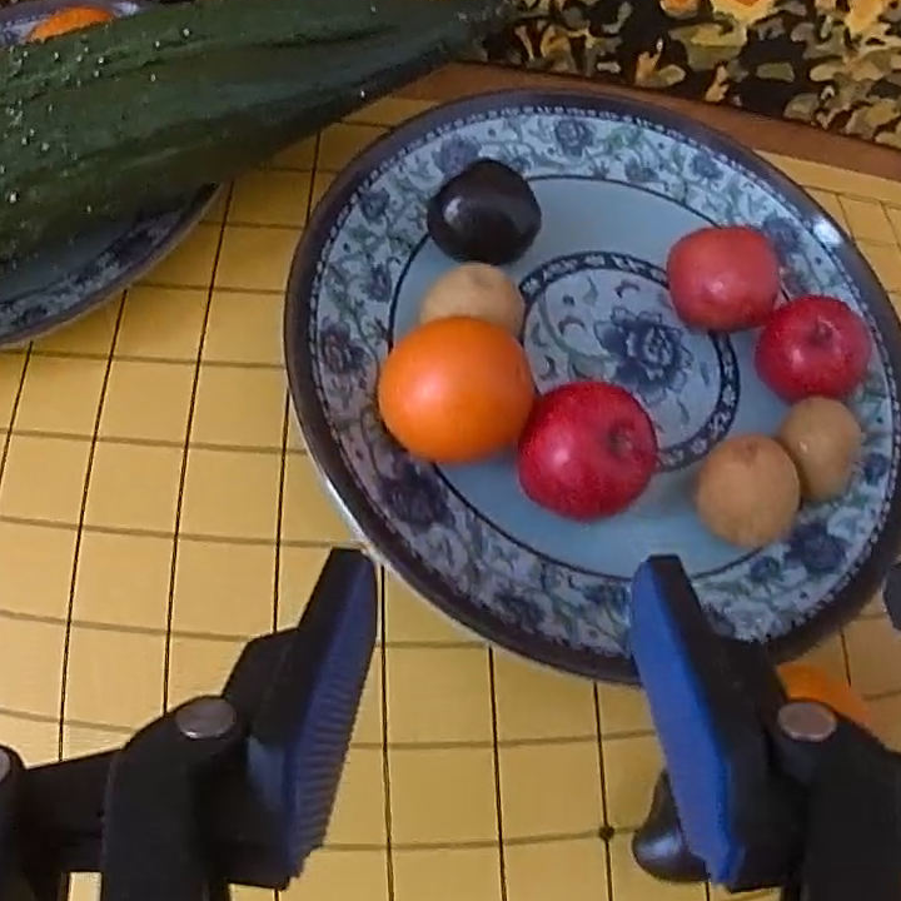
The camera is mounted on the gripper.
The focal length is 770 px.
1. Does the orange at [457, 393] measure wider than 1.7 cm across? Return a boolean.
true
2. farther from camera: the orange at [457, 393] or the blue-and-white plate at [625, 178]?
the blue-and-white plate
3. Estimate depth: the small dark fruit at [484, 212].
19.0 cm
